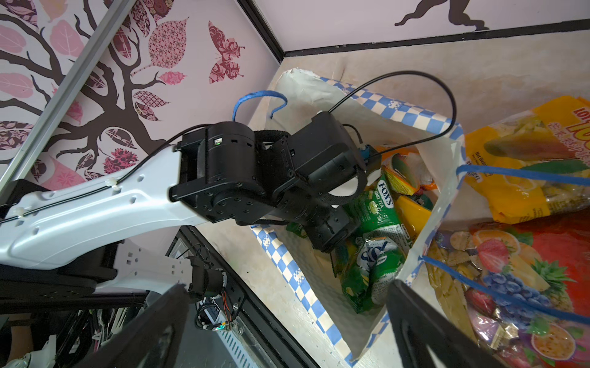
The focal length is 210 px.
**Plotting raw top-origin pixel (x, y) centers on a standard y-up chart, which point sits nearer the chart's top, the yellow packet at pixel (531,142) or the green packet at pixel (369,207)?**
the green packet

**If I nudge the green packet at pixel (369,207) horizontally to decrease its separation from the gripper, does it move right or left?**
left

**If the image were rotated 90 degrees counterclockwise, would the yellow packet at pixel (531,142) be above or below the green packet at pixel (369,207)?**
above

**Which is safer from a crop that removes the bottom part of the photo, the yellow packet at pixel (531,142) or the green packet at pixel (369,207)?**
the yellow packet

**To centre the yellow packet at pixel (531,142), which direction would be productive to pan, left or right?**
right

